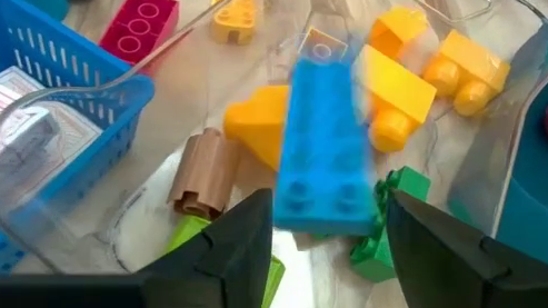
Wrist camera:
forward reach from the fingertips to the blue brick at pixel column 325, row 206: 1 cm
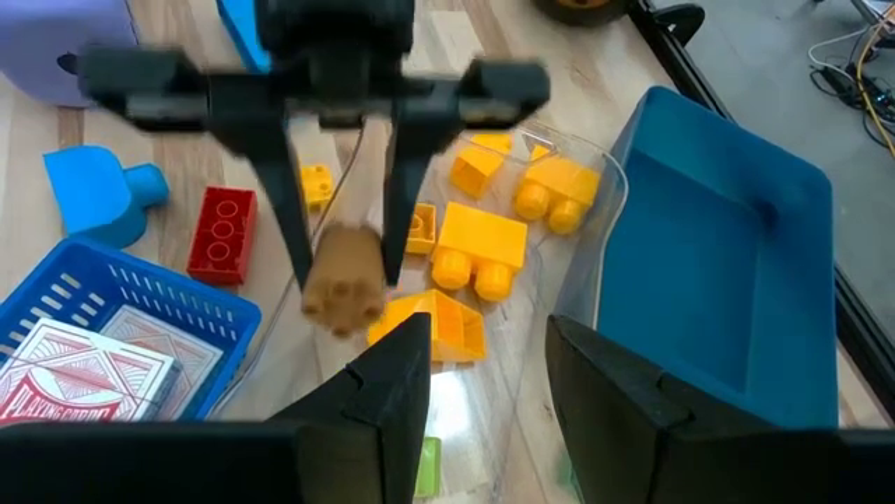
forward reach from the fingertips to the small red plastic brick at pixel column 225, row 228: 20 cm
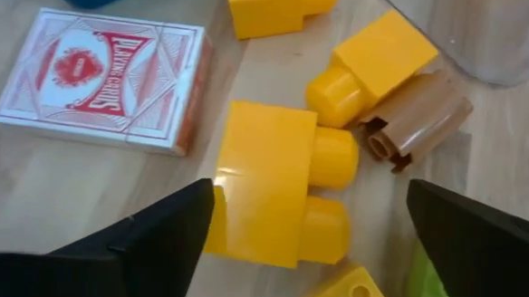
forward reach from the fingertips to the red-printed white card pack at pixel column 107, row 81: 5 cm
